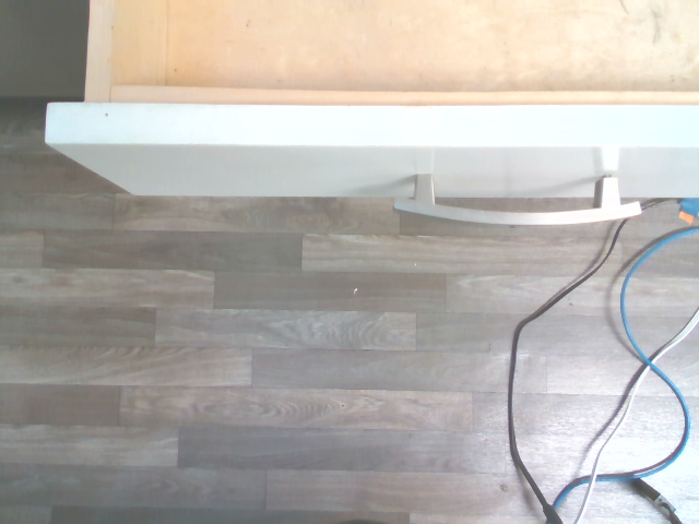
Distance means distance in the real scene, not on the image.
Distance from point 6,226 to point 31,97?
22.7 centimeters or so.
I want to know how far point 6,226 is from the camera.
I'd say 115.9 centimeters.
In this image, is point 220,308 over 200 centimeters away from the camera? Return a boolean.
false
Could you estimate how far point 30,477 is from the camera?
Its depth is about 112.6 centimeters.
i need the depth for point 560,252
113.4 centimeters from the camera.
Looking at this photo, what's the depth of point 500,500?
Estimated at 110.6 centimeters.
